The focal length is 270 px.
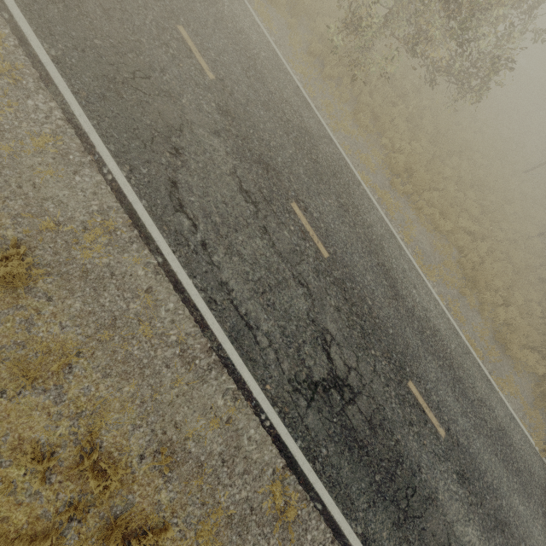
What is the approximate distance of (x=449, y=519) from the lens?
6.68 meters

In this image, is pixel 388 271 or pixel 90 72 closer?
pixel 90 72

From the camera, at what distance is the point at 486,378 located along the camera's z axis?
9508 millimetres

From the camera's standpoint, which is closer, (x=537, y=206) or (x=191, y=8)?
(x=191, y=8)

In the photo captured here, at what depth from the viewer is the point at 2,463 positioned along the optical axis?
12.3ft

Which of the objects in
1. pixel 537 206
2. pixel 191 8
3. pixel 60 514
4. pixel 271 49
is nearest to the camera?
pixel 60 514

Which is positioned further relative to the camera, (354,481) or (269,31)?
(269,31)

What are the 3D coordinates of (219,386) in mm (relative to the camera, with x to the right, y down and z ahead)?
(-1044, 2214, 5348)

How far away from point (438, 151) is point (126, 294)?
15.4 m

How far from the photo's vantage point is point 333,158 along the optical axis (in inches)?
363

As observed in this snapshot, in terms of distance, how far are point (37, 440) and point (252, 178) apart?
21.3 feet

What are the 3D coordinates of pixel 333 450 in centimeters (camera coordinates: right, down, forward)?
(129, 381, 587)

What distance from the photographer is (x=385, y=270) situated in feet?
28.2

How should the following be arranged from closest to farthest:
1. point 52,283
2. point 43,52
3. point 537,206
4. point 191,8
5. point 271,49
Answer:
point 52,283, point 43,52, point 191,8, point 271,49, point 537,206

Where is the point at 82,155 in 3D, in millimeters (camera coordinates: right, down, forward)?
(-3814, -2346, 5461)

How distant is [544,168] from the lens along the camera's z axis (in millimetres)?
23047

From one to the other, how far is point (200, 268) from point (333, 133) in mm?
7560

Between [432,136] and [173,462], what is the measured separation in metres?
17.7

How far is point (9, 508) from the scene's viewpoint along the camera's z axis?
3.67 metres

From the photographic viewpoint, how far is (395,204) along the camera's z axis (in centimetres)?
1048

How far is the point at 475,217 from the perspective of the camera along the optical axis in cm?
1359

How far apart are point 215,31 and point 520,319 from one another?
53.2ft

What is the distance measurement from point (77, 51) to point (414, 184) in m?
11.6
